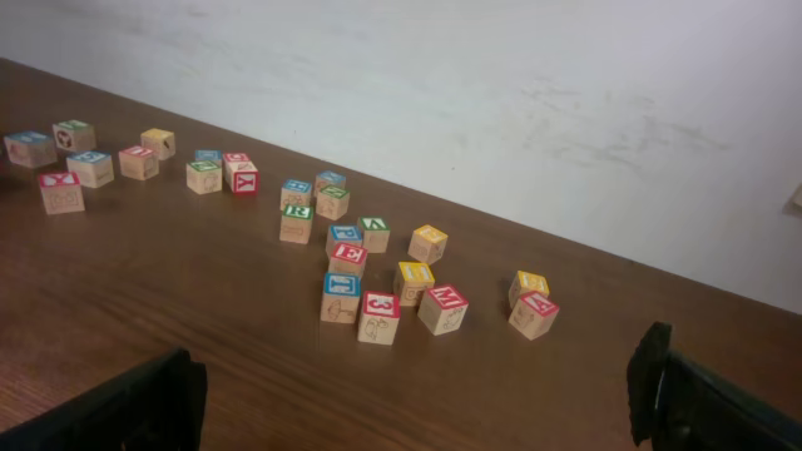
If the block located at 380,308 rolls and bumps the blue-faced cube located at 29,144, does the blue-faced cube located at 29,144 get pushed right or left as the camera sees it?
Left
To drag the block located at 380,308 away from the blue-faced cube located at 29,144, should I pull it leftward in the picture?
No
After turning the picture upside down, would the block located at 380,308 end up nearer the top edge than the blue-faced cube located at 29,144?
Yes
